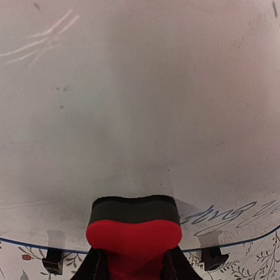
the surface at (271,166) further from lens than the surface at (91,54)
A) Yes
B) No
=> A
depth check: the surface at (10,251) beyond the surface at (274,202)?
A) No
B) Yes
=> B
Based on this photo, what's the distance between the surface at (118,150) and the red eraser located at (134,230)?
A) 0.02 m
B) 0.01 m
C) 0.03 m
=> C
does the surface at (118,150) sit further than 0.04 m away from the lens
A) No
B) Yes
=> B
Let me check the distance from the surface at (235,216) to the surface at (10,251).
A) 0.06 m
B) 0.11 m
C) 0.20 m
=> C
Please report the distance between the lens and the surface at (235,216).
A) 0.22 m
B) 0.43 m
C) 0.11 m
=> C
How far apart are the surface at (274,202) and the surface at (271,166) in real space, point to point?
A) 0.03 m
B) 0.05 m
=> B
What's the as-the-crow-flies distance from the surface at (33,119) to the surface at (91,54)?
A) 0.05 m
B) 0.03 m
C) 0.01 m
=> B
